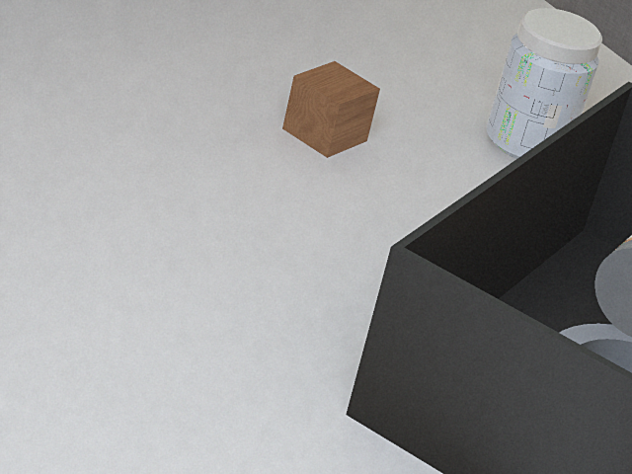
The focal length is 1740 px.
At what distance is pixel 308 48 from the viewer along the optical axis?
4.497ft

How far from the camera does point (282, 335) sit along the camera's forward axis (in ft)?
3.46

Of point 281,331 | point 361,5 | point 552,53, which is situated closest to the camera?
point 281,331

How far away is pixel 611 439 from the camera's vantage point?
0.90 m

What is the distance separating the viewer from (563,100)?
1.25 m

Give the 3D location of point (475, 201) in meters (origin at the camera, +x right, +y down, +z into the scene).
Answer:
(0.092, -0.020, 1.003)

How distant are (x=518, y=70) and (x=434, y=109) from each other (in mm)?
95

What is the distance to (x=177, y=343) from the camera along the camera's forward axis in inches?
40.50

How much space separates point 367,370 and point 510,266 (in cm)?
17.4

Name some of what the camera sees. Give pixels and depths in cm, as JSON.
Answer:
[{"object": "block", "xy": [331, 109], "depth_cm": 122.1}]

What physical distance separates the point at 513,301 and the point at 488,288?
0.117ft

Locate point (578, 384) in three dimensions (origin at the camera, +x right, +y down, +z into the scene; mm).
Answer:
(136, 77, 901)

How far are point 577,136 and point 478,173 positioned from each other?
0.16 metres

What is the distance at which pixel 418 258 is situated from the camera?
93.5 cm

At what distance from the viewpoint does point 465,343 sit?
3.065 feet

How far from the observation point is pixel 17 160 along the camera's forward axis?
45.55 inches

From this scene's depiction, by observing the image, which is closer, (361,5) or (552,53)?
(552,53)

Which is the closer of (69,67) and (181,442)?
(181,442)
